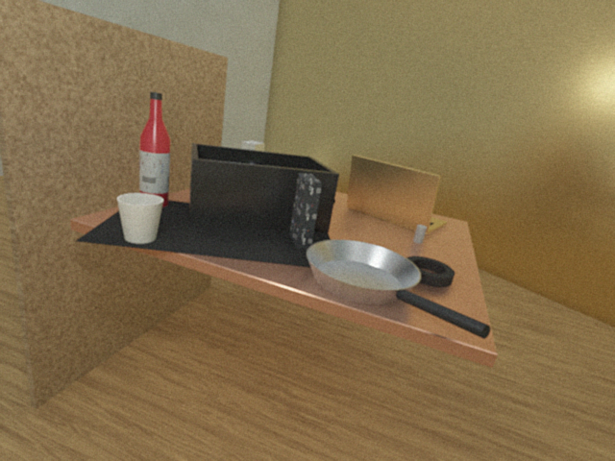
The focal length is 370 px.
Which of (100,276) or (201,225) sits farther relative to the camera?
(100,276)

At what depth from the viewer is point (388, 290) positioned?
665 millimetres

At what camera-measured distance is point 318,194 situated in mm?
865

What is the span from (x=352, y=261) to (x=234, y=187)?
0.346 meters

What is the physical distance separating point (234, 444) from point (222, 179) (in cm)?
79.6

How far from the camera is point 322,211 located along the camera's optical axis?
1.022 meters

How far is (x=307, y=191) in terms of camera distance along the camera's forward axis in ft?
2.809

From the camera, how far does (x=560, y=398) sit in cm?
154.1

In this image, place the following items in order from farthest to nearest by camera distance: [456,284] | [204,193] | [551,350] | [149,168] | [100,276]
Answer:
[551,350], [100,276], [149,168], [204,193], [456,284]

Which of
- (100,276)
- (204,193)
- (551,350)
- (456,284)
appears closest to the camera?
(456,284)

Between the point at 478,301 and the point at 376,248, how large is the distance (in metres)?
0.244

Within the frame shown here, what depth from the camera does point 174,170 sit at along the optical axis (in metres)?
1.442

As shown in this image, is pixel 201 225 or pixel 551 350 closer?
pixel 201 225

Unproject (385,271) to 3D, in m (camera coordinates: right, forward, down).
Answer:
(0.179, 0.844, 0.094)

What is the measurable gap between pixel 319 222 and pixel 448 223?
585 mm

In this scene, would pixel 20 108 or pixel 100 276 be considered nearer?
pixel 20 108

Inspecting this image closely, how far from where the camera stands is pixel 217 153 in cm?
112.5

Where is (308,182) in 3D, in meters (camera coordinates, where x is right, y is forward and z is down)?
(0.003, 0.850, -0.110)

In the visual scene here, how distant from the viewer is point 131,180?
1245mm

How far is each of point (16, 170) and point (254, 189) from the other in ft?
1.877

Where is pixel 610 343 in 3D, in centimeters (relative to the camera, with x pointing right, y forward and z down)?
(167.9, 204.2, 62.5)

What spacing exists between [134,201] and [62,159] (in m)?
0.351

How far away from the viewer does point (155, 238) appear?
822 mm
